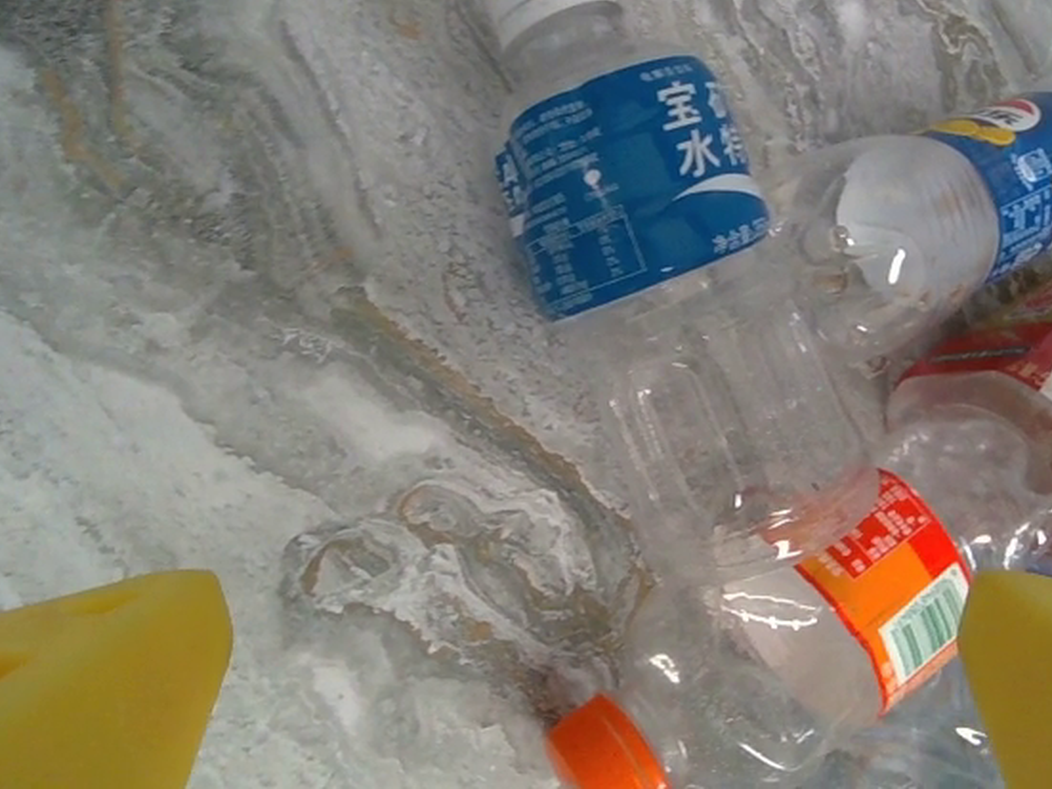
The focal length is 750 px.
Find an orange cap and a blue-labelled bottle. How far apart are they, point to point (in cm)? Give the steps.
Orange cap: pixel (596, 746), depth ≈ 16.9 cm
Blue-labelled bottle: pixel (638, 211), depth ≈ 16.2 cm
Offset in the image plane ≈ 12.0 cm
Depth offset = 16.9 − 16.2 = 0.7 cm
Straight-line distance = √(offset in the image plane² + depth offset²) = √(12.0² + 0.7²) = 12.0 cm
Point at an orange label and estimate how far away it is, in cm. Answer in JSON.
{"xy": [892, 577], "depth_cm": 18.7}
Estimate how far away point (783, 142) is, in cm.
26.3
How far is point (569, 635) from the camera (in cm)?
20.4
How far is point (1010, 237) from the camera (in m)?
0.222
